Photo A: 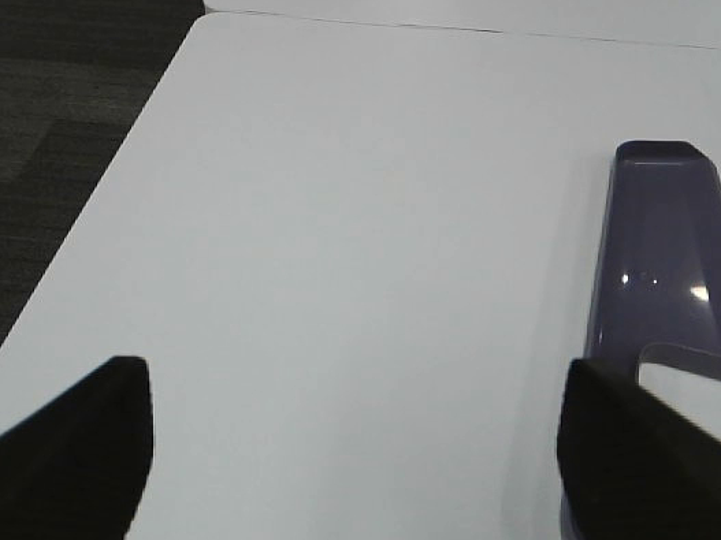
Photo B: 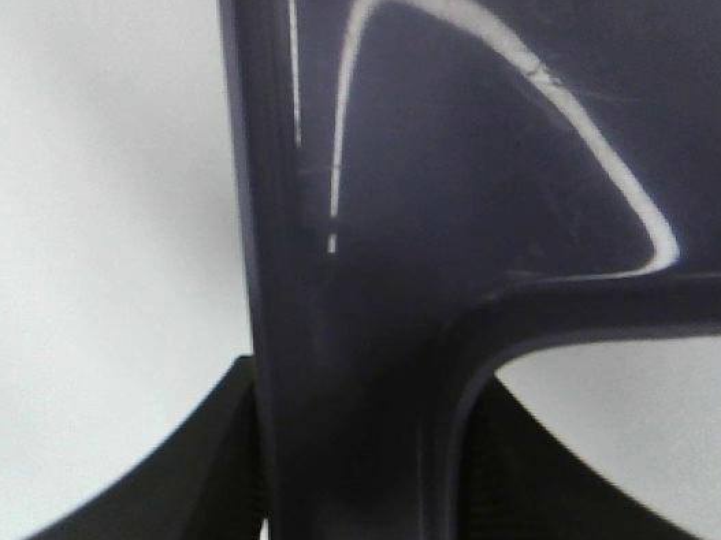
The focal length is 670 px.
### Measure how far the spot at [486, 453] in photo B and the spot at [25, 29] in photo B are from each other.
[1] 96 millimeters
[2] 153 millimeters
2

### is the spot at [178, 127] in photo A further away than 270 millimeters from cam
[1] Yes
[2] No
1

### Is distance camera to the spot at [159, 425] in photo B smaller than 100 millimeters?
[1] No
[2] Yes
1

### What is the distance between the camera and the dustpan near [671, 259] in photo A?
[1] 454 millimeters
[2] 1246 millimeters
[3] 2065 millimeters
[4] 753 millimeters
1

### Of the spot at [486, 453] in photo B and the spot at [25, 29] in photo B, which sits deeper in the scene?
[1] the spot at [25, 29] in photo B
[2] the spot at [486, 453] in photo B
1

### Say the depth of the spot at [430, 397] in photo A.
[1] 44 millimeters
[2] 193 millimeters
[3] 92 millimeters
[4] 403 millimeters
4

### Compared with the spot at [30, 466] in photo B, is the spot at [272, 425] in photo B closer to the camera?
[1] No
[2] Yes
2

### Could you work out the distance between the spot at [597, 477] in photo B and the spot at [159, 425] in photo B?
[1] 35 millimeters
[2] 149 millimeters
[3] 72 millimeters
2

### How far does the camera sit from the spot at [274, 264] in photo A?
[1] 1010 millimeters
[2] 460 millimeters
2

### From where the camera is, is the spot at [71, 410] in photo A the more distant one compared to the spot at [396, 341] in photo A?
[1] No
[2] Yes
1

